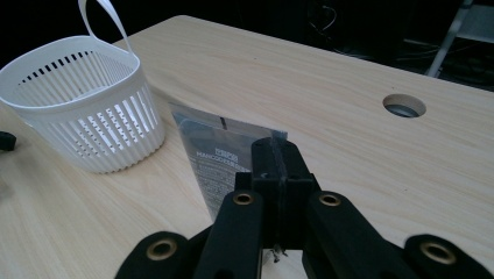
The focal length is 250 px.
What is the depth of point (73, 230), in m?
0.239
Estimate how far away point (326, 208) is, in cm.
6.6
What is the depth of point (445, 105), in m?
0.313
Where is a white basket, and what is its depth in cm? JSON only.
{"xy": [75, 88], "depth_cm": 33.9}
